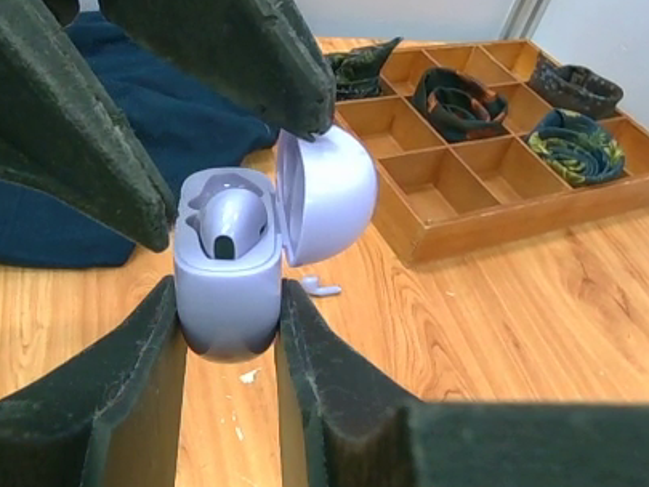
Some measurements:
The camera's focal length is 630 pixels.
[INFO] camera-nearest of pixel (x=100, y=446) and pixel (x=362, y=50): Pixel (x=100, y=446).
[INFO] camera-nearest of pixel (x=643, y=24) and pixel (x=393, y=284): Pixel (x=393, y=284).
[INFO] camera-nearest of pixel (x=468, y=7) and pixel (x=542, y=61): Pixel (x=542, y=61).
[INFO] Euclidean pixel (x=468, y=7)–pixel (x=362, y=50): 32.1 cm.
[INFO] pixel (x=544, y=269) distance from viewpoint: 57.6 cm.
